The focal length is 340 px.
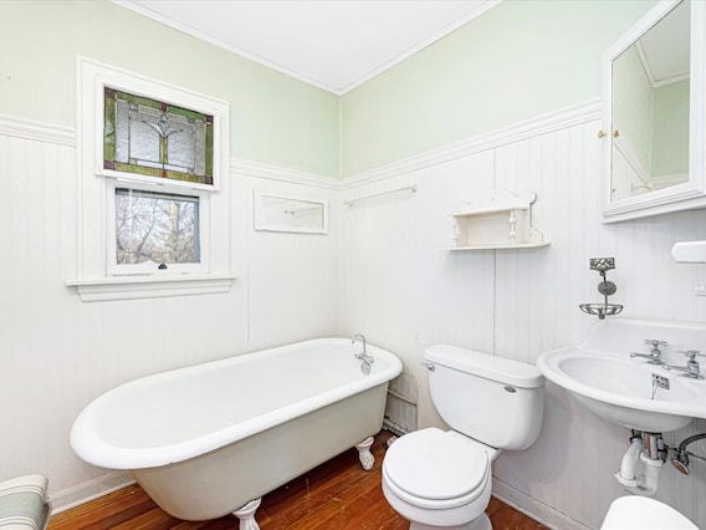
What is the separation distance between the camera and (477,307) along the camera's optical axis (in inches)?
73.3

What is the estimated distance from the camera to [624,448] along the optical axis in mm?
1383

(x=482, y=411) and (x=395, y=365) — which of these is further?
(x=395, y=365)

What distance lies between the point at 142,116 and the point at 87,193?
1.71 feet

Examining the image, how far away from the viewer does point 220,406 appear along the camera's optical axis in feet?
6.56

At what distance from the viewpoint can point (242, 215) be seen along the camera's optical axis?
2256 mm

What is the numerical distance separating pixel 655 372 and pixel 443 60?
1.88 m

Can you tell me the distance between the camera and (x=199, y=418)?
1908mm

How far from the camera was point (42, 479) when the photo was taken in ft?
4.08

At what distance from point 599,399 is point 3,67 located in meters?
2.74

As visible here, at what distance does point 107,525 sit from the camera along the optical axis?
1576 millimetres

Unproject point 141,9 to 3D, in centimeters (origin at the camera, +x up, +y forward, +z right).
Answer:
(139, 183, -115)

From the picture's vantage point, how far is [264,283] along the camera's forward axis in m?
2.36

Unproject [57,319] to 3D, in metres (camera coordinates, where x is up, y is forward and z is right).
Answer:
(-0.26, 1.65, -1.45)

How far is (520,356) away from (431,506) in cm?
85

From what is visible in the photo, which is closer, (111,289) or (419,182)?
(111,289)

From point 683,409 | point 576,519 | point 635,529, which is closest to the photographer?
point 635,529

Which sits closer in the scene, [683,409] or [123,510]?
[683,409]

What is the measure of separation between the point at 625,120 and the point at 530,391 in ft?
3.80

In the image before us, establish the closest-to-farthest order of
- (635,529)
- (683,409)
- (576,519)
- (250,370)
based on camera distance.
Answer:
(635,529) < (683,409) < (576,519) < (250,370)

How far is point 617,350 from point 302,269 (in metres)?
1.90

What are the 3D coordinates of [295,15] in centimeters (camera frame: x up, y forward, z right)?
(140, 189, -32)

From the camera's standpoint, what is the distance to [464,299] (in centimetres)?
192
